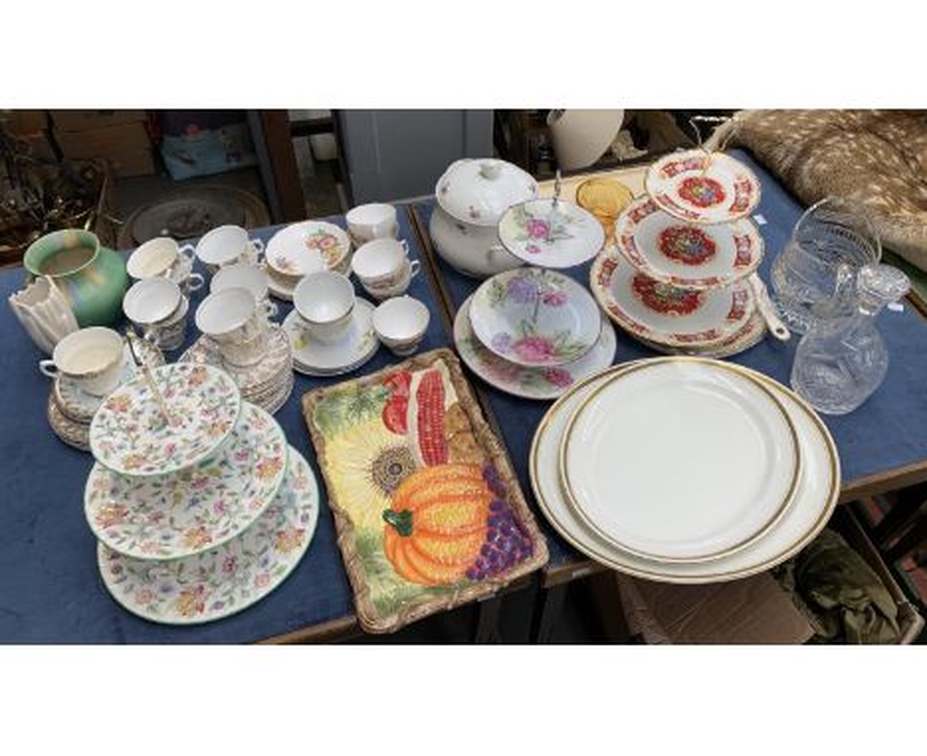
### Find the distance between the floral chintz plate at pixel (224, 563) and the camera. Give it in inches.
Somewhere near 57.3 inches.

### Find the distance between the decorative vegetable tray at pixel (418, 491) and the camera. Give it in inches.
Somewhere near 60.4 inches.

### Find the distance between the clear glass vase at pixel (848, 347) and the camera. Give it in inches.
Somewhere near 64.7 inches.

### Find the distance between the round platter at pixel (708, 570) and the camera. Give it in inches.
Somewhere near 56.8 inches.

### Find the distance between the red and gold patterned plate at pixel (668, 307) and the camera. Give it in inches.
Somewhere near 67.9 inches.

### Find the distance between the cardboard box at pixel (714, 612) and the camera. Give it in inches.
Somewhere near 70.7 inches.

